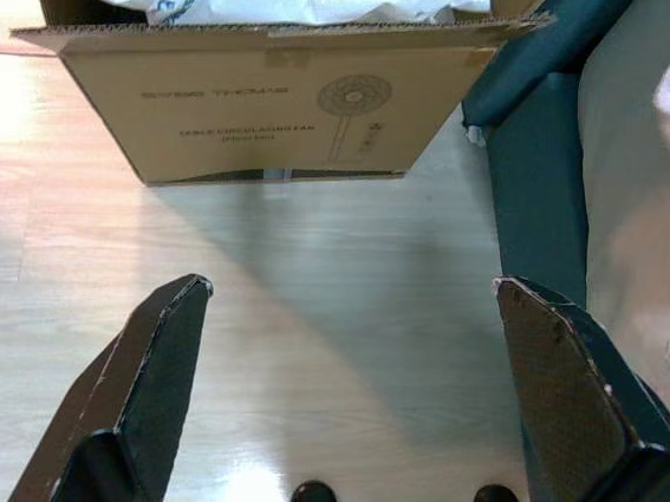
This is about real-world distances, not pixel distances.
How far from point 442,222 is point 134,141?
1.592ft

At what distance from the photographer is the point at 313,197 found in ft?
2.560

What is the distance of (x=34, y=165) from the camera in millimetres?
737

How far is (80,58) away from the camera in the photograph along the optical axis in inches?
16.05

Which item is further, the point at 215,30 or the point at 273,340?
the point at 273,340

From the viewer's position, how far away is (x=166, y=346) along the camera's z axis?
0.276 ft

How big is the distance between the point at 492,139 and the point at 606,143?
0.289m

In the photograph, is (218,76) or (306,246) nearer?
(218,76)

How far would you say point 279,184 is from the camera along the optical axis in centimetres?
77.7

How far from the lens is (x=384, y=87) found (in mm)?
494

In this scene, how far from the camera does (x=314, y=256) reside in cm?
74.8

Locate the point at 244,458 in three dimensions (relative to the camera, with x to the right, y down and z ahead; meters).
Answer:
(-0.122, 0.277, 0.642)

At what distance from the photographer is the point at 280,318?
0.709 m

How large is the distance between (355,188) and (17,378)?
1.840 ft

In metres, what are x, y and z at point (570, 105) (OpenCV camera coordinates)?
(0.317, -0.196, 0.649)

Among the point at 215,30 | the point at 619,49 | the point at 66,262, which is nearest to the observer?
the point at 215,30

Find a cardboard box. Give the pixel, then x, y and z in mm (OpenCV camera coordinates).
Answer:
(274, 96), at (-62, -160, 491)

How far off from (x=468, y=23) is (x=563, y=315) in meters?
0.385
